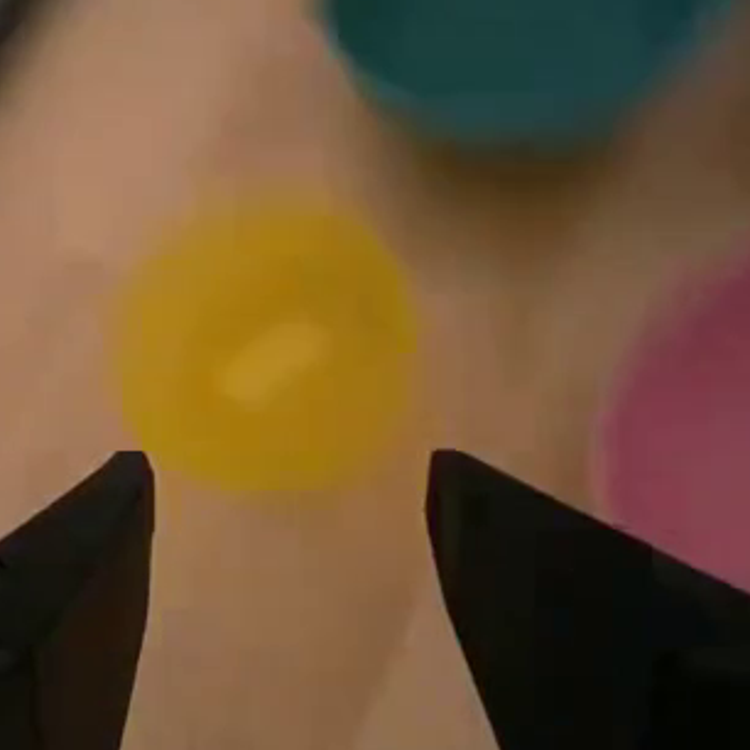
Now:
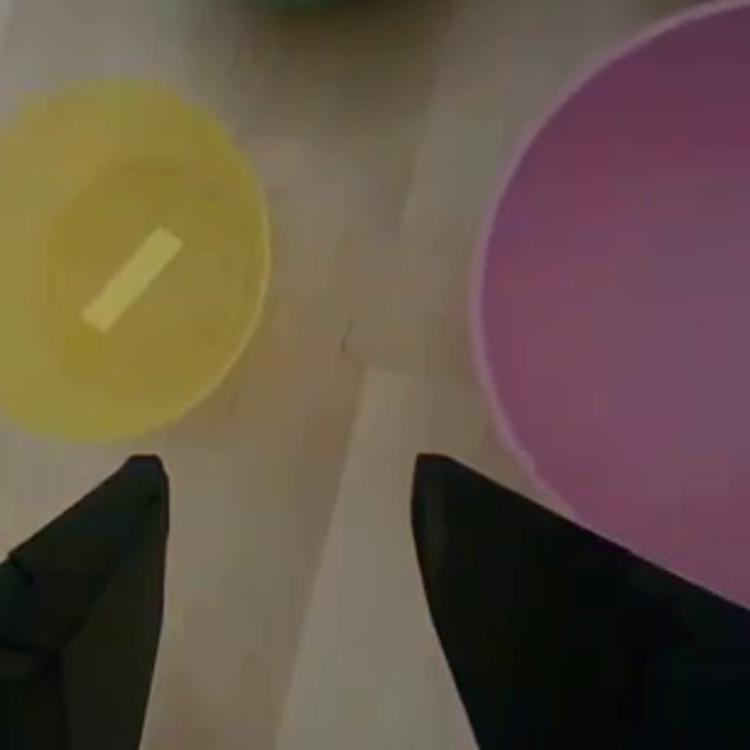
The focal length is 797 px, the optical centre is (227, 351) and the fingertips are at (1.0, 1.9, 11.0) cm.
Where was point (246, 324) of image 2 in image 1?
[376, 423]
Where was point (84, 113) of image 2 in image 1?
[266, 216]
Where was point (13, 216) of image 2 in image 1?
[182, 290]
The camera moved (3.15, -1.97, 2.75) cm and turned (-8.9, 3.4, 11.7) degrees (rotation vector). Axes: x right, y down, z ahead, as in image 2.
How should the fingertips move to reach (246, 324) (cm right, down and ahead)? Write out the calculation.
Match in image 1: (376, 423)
Lens distortion: small
Without the rotation = (376, 423) rotated by (8.9, -3.4, -11.7) degrees = (327, 273)
Parallax in x = 327 − 246 = 81 px
Pixels from centre = 327 − 227 = 100 px
Depth = (focal length × move right − pixels from centre × move ahead) / parallax = (797 × 3.15 − 100 × 2.75) / 81 = (2510.55 − 275) / 81 = 2235.55 / 81 = 27.6 cm
Right of the camera = (x − centre x) × depth / focal length = (246 − 227) × 27.6 / 797 = 0.7 cm
Down from the camera = (y − centre y) × depth / focal length = (324 − 351) × 27.6 / 797 = -0.9 cm
Offset = (right, down, depth) − fingertips = (0.7, -0.9, 27.6) − (1.0, 1.9, 11.0) = (-0.3, -2.8, 16.6) cm
If I closed now, would that point be between the fingertips? no
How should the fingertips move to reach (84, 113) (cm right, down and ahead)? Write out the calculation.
Match in image 1: (266, 216)
Lens distortion: small
Without the rotation = (266, 216) rotated by (8.9, -3.4, -11.7) degrees = (177, 84)
Parallax in x = 177 − 84 = 93 px
Pixels from centre = 177 − 227 = -50 px
Depth = (focal length × move right − pixels from centre × move ahead) / parallax = (797 × 3.15 − (-50) × 2.75) / 93 = (2510.55 − (-137.5)) / 93 = 2648.05 / 93 = 28.5 cm
Right of the camera = (x − centre x) × depth / focal length = (84 − 227) × 28.5 / 797 = -5.1 cm
Down from the camera = (y − centre y) × depth / focal length = (113 − 351) × 28.5 / 797 = -8.5 cm
Offset = (right, down, depth) − fingertips = (-5.1, -8.5, 28.5) − (1.0, 1.9, 11.0) = (-6.1, -10.4, 17.5) cm
If I closed now, would that point be between the fingertips? no
